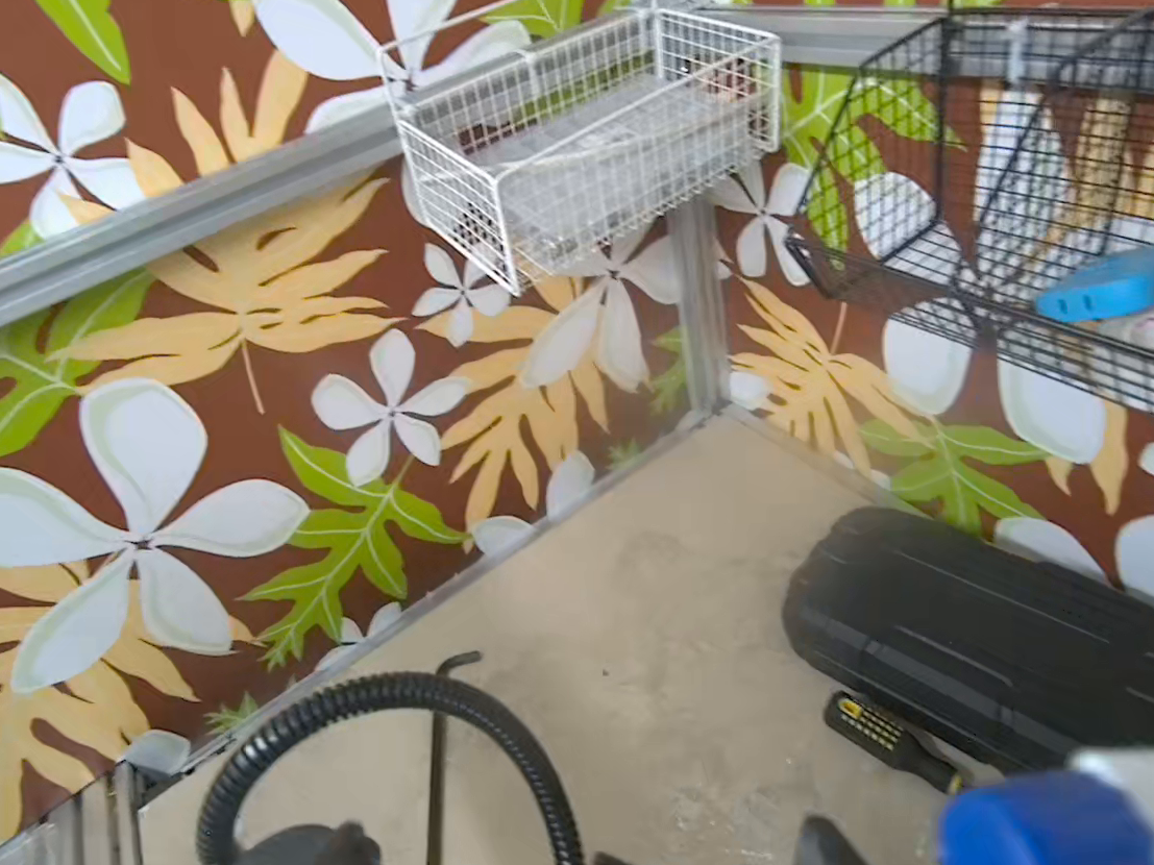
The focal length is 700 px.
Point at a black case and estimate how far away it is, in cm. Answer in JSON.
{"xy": [986, 641], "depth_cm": 48.8}
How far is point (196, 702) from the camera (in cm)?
68.3
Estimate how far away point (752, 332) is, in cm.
79.3
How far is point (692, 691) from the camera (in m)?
0.587
